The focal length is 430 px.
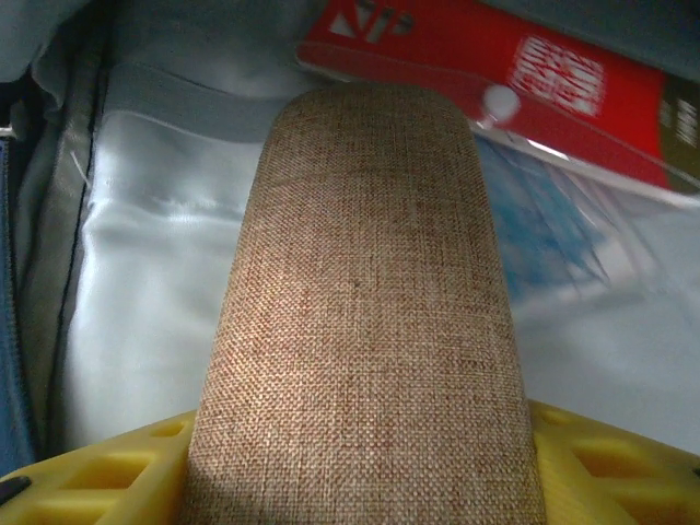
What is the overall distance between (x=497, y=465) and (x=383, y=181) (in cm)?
6.3

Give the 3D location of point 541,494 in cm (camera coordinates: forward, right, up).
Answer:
(6.7, 3.0, -3.7)

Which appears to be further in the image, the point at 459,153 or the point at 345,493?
the point at 459,153

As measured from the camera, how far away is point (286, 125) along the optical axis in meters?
0.119

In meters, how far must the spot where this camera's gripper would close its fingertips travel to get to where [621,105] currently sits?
0.154

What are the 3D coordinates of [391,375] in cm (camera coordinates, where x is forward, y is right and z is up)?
(7.6, 0.7, -2.0)

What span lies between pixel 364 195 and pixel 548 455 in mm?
62

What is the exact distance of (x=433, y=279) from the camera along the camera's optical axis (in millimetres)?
87

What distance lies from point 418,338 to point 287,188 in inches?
1.89

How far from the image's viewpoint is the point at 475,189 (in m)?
0.106

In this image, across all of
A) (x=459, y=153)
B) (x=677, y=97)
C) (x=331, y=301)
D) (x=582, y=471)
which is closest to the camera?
(x=582, y=471)

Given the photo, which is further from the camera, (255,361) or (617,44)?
(617,44)

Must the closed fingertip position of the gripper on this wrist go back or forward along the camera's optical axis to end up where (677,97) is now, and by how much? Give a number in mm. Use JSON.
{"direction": "forward", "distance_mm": 70}

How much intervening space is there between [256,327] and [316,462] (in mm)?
27

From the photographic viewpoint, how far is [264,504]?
0.065 meters

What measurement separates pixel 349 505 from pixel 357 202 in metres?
0.060

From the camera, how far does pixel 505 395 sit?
0.078 metres

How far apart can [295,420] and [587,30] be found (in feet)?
0.623

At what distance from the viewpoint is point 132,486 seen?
6.1 cm

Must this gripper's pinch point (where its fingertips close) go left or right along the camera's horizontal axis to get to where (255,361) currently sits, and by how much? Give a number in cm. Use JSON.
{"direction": "left", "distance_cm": 1.9}

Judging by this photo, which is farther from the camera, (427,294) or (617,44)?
(617,44)

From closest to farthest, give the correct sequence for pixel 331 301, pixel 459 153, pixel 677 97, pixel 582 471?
pixel 582 471
pixel 331 301
pixel 459 153
pixel 677 97

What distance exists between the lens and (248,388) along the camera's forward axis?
0.076 meters

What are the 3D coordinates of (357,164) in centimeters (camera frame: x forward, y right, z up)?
(10.3, 0.1, 2.4)

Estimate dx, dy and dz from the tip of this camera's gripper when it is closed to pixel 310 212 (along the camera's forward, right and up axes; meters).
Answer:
(0.003, -0.010, 0.047)

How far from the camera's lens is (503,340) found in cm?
8.4

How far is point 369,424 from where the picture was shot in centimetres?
7.2
